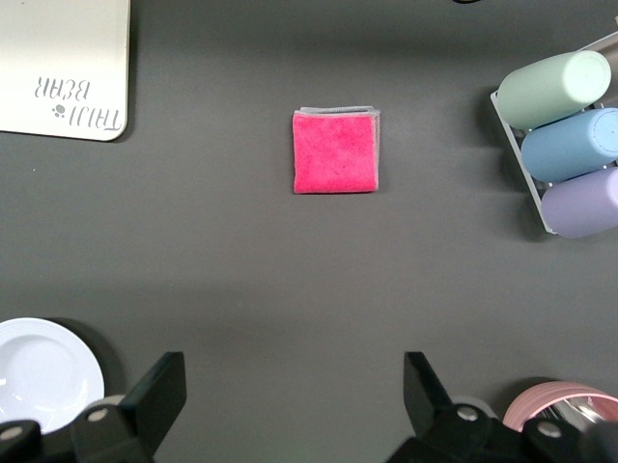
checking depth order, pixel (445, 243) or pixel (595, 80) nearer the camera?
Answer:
pixel (595, 80)
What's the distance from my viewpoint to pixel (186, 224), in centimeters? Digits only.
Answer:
57.5
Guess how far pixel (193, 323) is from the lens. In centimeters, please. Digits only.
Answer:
59.6
